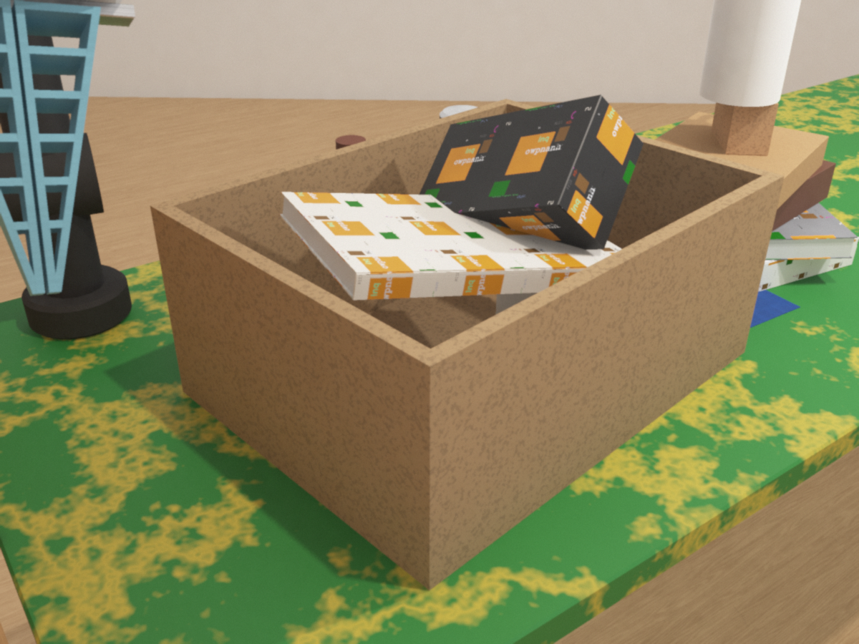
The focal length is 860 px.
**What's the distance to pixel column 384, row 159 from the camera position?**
about 77 cm

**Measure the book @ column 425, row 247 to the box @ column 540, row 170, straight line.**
about 11 cm

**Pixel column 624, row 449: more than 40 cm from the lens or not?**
yes

